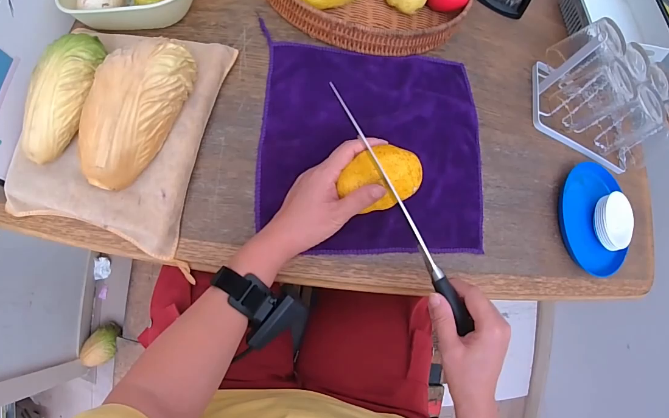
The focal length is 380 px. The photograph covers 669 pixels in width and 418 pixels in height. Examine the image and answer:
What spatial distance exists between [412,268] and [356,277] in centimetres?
6.9

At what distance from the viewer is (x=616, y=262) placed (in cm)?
46.5

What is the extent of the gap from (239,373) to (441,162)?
364 mm

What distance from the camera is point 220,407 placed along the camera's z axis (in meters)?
0.349

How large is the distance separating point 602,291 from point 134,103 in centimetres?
68.1

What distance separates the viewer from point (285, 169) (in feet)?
1.392

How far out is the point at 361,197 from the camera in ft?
1.146

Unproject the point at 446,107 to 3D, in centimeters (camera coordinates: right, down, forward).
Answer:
(15.1, -13.4, 47.3)

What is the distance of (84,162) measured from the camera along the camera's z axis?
325mm

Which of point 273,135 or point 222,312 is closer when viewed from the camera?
point 222,312

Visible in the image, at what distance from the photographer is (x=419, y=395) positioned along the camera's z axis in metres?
0.445

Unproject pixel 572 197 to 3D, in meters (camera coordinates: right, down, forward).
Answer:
(0.357, -0.015, 0.480)

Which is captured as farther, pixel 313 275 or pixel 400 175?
pixel 313 275

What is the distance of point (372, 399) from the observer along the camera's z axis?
42.3 centimetres

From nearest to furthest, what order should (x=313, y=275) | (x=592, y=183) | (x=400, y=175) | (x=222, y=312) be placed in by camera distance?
1. (x=222, y=312)
2. (x=400, y=175)
3. (x=313, y=275)
4. (x=592, y=183)

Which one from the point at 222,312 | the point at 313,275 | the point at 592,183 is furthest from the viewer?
the point at 592,183

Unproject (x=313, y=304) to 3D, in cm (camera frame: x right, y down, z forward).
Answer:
(-2.9, 14.0, 53.7)

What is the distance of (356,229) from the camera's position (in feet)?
1.379

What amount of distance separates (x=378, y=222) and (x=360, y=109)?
0.465 ft

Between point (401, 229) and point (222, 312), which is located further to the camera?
point (401, 229)

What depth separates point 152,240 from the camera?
36.8 centimetres

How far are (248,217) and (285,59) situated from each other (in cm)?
21.3

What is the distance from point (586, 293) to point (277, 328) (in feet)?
1.478
